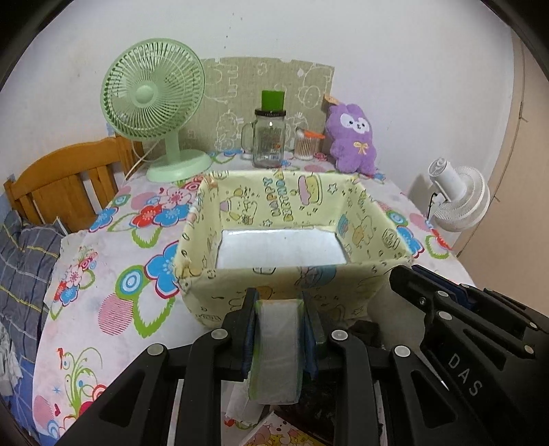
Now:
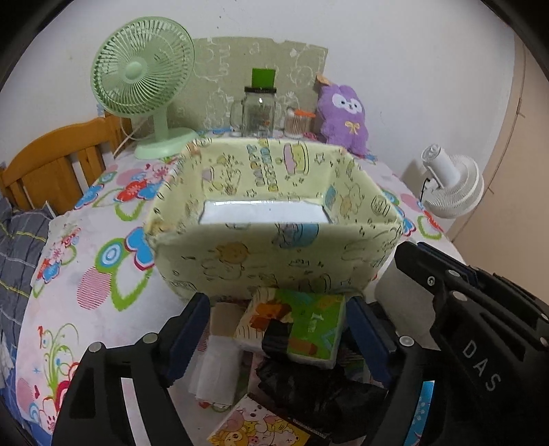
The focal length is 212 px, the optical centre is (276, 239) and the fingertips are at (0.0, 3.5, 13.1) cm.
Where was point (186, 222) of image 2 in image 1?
[208, 256]
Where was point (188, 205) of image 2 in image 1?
[209, 239]
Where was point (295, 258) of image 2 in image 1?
[314, 294]
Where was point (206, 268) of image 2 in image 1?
[233, 305]
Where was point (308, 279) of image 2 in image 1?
[324, 310]
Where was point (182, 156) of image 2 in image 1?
[201, 190]
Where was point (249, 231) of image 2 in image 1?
[274, 276]
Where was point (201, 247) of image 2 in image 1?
[230, 290]
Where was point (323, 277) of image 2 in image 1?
[338, 307]
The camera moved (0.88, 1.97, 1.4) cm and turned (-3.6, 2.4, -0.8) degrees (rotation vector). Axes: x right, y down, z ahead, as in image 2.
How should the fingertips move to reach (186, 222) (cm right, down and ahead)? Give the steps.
Same point in image 1: (208, 256)
Lens distortion: too large to triangulate
Estimated depth ≈ 18.6 cm
Right of the camera ≈ -8.5 cm
Down from the camera ≈ -1.6 cm
From the fingertips = (right, down, depth) - fingertips = (-8.5, -1.6, 18.6) - (0.0, 3.5, 13.1) = (-8.5, -5.1, 5.5) cm
Between the fingers? no
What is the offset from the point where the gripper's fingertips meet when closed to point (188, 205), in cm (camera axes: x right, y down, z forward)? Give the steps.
Same point in image 1: (209, 239)
Lens distortion: too large to triangulate
Estimated depth ≈ 19.6 cm
Right of the camera ≈ -8.8 cm
Down from the camera ≈ -3.4 cm
From the fingertips = (right, down, depth) - fingertips = (-8.8, -3.4, 19.6) - (0.0, 3.5, 13.1) = (-8.8, -6.9, 6.5) cm
Between the fingers? no
